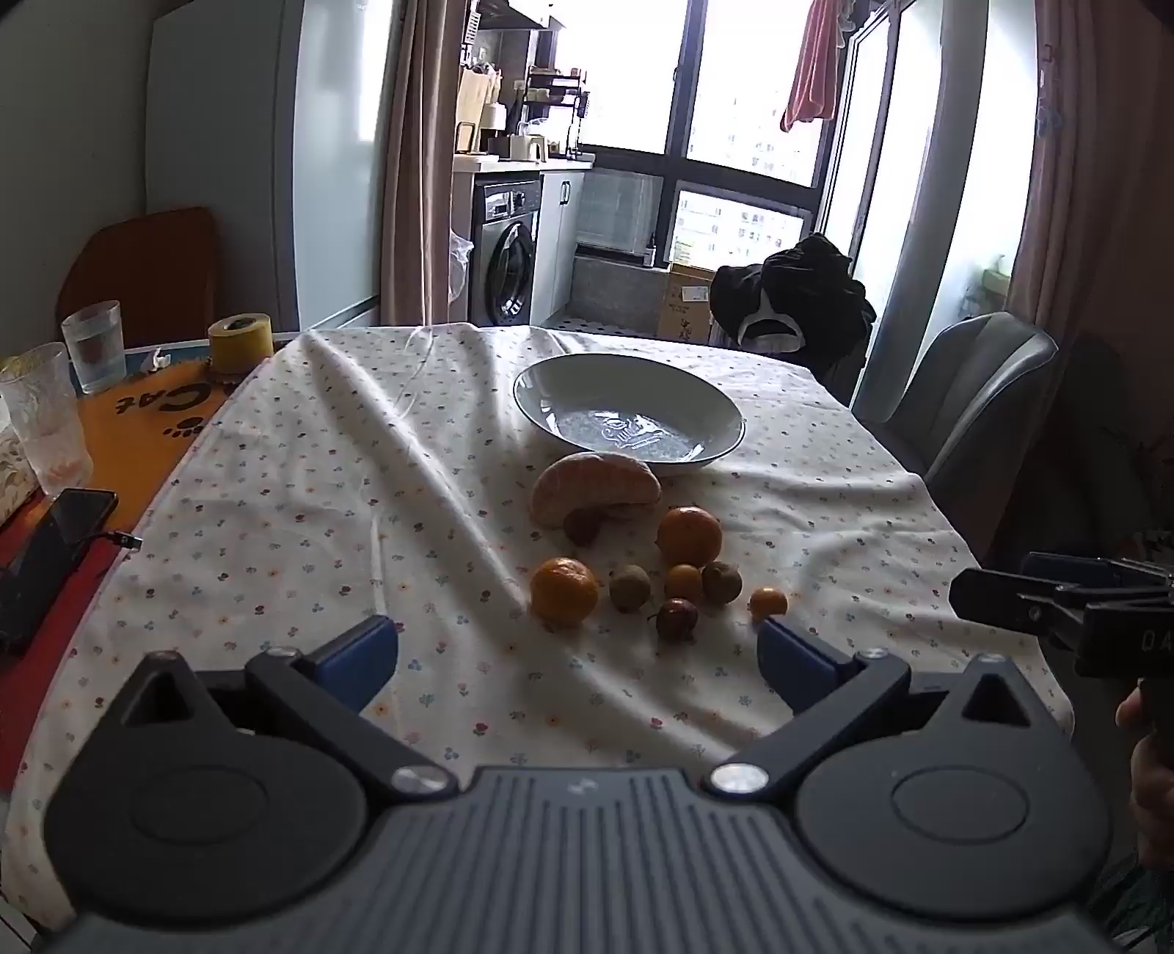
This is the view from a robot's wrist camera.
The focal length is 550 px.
Suppose a pointer is wrongly resting on the larger round orange mandarin at pixel (564,591) instead of the yellow tape roll. To fix it, should it slide left or right in the picture? Answer: Left
If the photo were rotated 90 degrees clockwise, which would be further right: the yellow tape roll or the larger round orange mandarin at pixel (564,591)? Answer: The yellow tape roll
If the two objects were slid sideways until they lined up along the camera's line of sight, which would block the other from view, the larger round orange mandarin at pixel (564,591) or the yellow tape roll? Answer: The larger round orange mandarin
If you numbered the yellow tape roll and the larger round orange mandarin at pixel (564,591) from right to left, which would get number 1: the yellow tape roll or the larger round orange mandarin at pixel (564,591)? Answer: The larger round orange mandarin
If a ripple spread out evenly in all directions from the camera, which object would it pass second, the larger round orange mandarin at pixel (564,591) or the yellow tape roll? Answer: The yellow tape roll
